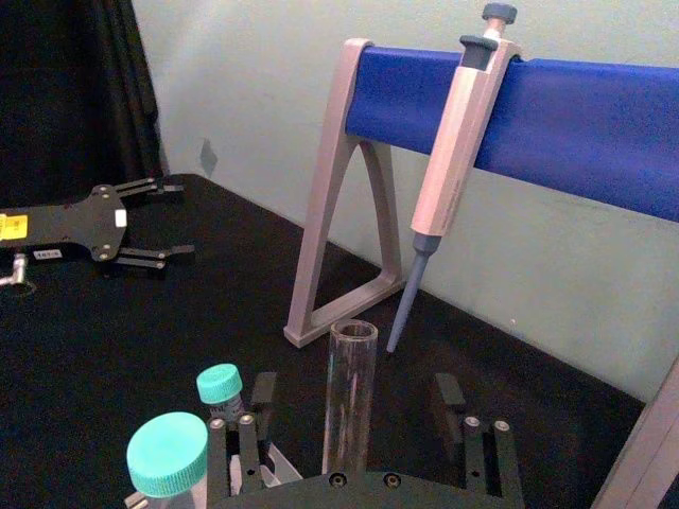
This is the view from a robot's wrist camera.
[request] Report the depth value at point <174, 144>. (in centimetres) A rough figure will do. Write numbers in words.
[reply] ninety centimetres
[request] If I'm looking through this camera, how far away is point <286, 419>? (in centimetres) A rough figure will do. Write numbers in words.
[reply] thirty-four centimetres
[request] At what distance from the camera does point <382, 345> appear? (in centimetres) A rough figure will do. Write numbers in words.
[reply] forty-two centimetres
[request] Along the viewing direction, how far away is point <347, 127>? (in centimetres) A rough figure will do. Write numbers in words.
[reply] thirty-four centimetres
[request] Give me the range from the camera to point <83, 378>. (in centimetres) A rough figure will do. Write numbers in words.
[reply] thirty-eight centimetres
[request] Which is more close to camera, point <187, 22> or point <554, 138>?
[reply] point <554, 138>
